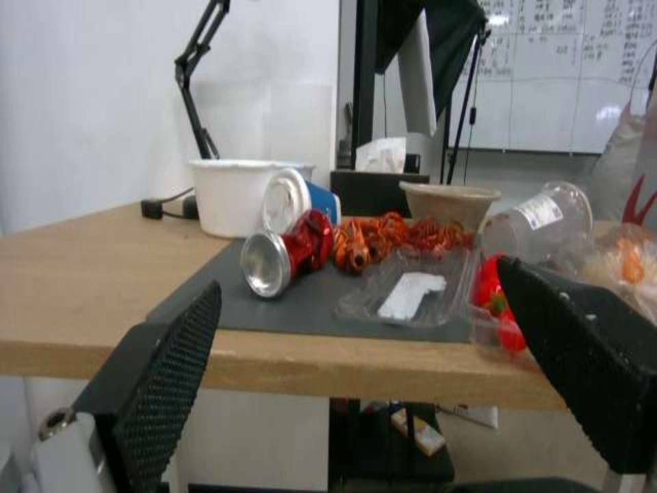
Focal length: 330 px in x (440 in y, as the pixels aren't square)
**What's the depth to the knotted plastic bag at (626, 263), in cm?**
30.6

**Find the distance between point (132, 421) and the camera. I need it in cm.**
6.8

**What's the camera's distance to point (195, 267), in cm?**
39.5

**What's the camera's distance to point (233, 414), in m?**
0.965

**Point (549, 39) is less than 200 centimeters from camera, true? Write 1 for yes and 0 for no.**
0

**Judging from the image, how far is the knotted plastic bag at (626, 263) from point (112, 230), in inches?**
26.7

